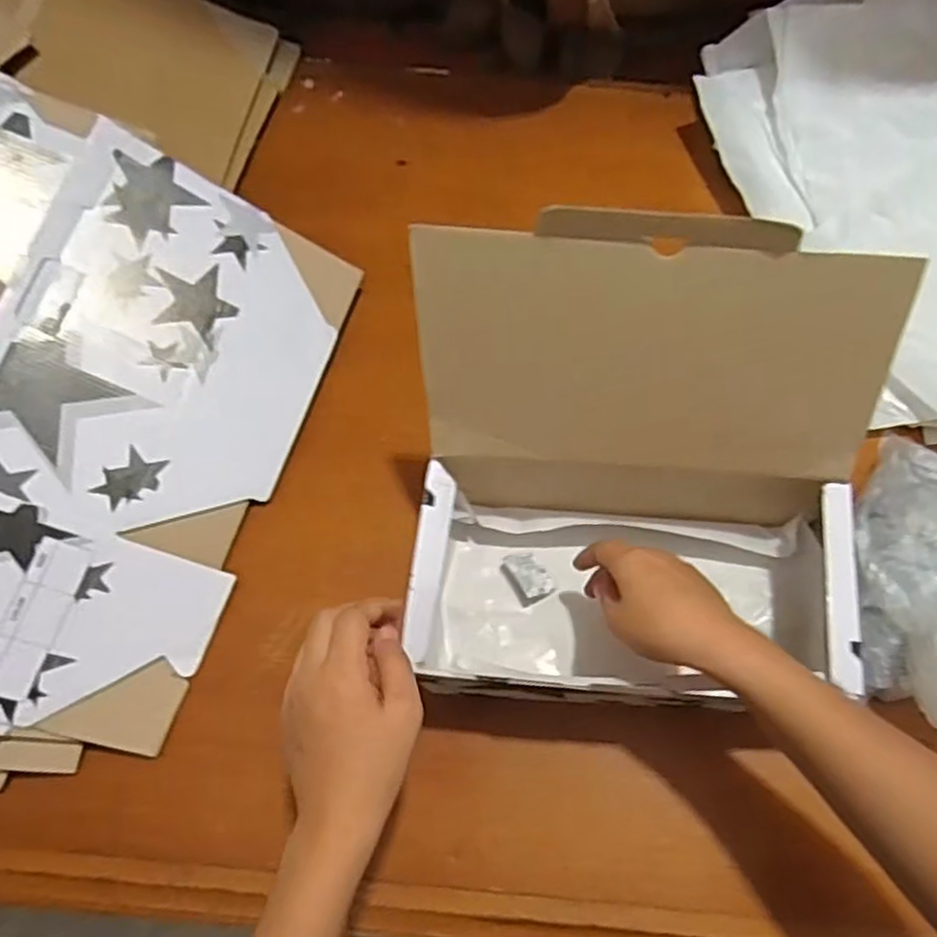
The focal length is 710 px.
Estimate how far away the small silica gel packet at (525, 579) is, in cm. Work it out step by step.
Endpoints: (513, 553), (542, 601)
Actual span ≈ 4.2 cm
Apparent span = √((542 - 513)² + (601 - 553)²) = 56 px
Depth = focal length · actual span / apparent span = 710 · 4.2 / 56 = 53.2 cm
